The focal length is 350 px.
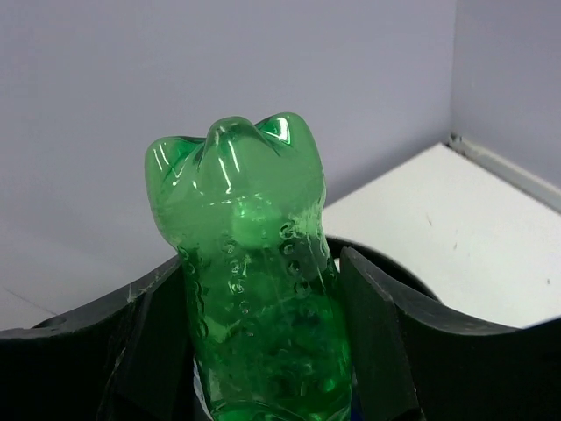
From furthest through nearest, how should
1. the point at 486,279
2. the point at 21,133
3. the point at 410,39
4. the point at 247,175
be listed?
the point at 410,39 > the point at 486,279 > the point at 21,133 > the point at 247,175

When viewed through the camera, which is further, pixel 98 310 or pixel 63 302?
pixel 63 302

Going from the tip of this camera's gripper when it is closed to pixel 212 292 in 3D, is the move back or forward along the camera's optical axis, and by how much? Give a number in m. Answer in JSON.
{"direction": "back", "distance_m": 0.035}

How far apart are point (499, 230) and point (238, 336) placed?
474 millimetres

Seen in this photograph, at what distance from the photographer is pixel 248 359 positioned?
0.375ft

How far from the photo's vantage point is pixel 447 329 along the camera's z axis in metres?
0.063

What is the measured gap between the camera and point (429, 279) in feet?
1.476

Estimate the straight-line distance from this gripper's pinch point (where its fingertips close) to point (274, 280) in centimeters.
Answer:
3.6

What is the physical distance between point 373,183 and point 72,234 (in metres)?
0.471

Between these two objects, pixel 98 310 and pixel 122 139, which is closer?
pixel 98 310

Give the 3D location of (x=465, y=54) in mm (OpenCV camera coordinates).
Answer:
(286, -248, 537)

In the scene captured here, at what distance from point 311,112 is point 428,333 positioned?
46.8cm

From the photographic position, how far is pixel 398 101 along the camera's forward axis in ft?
1.796

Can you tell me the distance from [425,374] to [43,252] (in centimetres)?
53.7

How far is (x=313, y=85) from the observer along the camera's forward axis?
0.476 metres

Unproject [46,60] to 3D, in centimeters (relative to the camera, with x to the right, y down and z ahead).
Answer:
(-24.0, -15.5, 34.9)

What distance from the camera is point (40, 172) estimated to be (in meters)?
0.408

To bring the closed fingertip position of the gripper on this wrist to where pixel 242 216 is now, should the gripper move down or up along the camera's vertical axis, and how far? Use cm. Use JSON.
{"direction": "up", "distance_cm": 1.8}

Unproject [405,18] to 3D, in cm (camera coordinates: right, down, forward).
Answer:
(16.9, -26.6, 47.1)

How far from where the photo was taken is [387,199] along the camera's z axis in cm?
56.6

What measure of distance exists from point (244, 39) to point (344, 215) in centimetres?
30.1

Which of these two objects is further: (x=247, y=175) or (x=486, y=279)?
(x=486, y=279)

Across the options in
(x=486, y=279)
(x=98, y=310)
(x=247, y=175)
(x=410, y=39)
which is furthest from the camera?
(x=410, y=39)

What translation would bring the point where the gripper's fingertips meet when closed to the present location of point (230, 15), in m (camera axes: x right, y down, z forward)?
(-0.054, -0.242, 0.238)

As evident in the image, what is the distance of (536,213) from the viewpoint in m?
0.474

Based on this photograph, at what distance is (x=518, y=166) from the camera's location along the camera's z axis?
1.782 ft

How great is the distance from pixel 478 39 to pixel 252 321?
0.570 m
